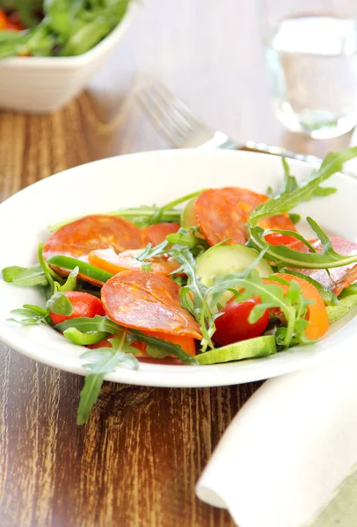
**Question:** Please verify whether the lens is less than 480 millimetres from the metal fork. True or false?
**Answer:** false

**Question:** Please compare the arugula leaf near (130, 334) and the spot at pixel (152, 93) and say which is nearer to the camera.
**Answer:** arugula leaf near (130, 334)

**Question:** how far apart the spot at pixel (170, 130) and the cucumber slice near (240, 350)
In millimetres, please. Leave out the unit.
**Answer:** 371

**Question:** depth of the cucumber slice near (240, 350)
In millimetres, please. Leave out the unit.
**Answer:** 561

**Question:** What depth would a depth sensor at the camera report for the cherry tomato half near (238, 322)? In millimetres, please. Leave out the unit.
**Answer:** 586

